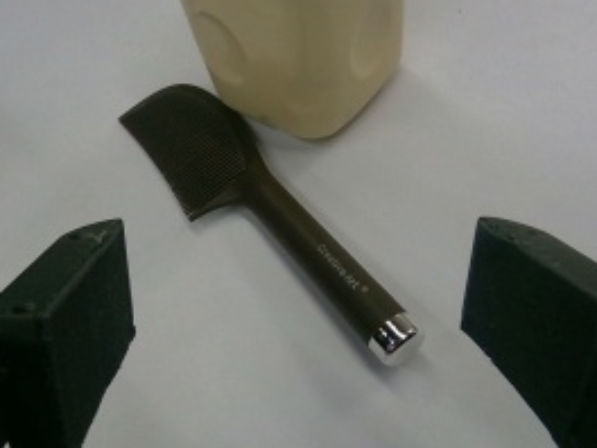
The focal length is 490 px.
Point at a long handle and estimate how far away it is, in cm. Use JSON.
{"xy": [371, 311], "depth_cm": 17.8}
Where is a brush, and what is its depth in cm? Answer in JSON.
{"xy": [193, 134], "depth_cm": 26.6}
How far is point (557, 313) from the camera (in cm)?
7.9
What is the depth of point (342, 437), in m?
0.175
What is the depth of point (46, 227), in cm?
26.2
